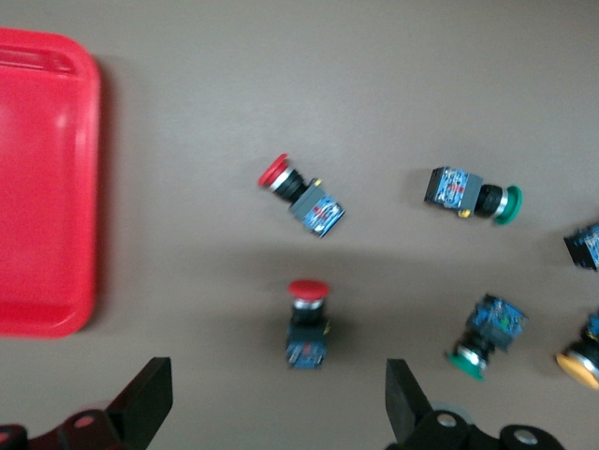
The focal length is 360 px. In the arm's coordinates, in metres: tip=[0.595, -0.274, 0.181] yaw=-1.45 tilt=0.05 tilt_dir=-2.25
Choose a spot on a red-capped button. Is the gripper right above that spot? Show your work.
Red-capped button: pixel (306, 290)
Where the gripper would land: (285, 269)
Offset right in the picture ≈ 0.020 m
Offset up in the picture ≈ -0.013 m
Picture right, in the arm's axes = (cos(yaw), sin(yaw)) = (cos(-1.45), sin(-1.45)) = (0.121, -0.993)
Picture up, in the arm's axes = (-sin(yaw), cos(yaw)) = (0.993, 0.121)
Move = offset right · picture right + offset up · picture up = 0.020 · (0.121, -0.993) + (-0.013) · (0.993, 0.121) = (-0.010, -0.021) m
Goal = tip + move = (0.595, -0.274) + (-0.010, -0.021) = (0.585, -0.295) m
Distance to move = √((-0.010)² + (-0.021)²) = 0.023 m
Lined up (within 0.02 m)? 0.023 ≥ 0.02, so no
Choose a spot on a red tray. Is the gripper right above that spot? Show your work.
Red tray: pixel (49, 74)
Where the gripper would land: (285, 269)
Offset right in the picture ≈ -0.211 m
Offset up in the picture ≈ 0.187 m
Picture right, in the arm's axes = (cos(yaw), sin(yaw)) = (cos(-1.45), sin(-1.45)) = (0.121, -0.993)
Picture up, in the arm's axes = (-sin(yaw), cos(yaw)) = (0.993, 0.121)
Move = offset right · picture right + offset up · picture up = -0.211 · (0.121, -0.993) + 0.187 · (0.993, 0.121) = (0.160, 0.232) m
Goal = tip + move = (0.595, -0.274) + (0.160, 0.232) = (0.755, -0.042) m
Distance to move = √(0.160² + 0.232²) = 0.282 m
Lined up (within 0.02 m)? 0.282 ≥ 0.02, so no
